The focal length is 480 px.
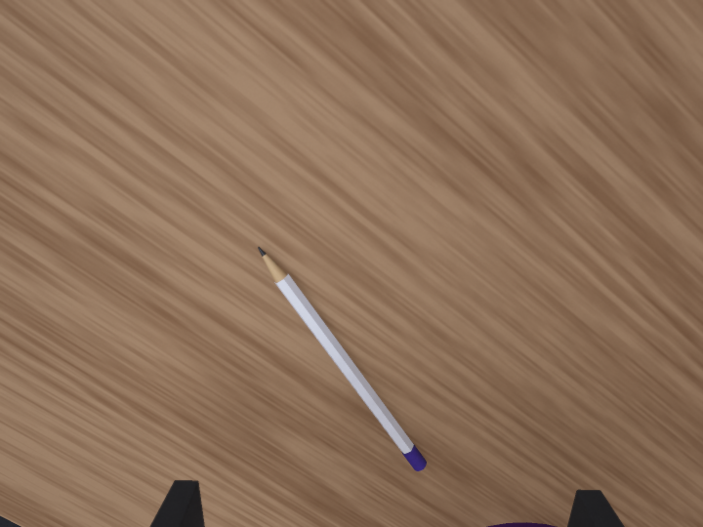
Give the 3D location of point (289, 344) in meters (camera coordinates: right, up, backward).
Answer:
(-0.027, -0.035, -0.210)

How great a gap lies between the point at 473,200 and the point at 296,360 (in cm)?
10.2

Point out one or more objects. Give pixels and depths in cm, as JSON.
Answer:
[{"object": "pencil", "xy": [344, 362], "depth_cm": 20.5}]

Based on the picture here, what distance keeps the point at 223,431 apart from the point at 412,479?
3.76 inches

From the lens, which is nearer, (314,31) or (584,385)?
(314,31)

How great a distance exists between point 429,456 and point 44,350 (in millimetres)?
184

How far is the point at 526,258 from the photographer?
19.1cm

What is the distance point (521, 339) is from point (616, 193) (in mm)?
69

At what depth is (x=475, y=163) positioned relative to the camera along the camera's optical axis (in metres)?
0.18

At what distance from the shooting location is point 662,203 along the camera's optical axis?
0.596 ft

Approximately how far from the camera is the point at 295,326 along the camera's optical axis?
0.21 metres

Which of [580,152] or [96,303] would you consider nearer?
[580,152]

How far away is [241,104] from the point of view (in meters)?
0.17

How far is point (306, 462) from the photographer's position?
0.23m

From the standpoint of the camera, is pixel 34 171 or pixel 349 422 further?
pixel 349 422

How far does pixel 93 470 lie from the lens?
24.1cm

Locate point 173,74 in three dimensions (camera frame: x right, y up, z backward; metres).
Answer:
(-0.063, 0.067, -0.170)

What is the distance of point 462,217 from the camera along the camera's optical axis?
186mm
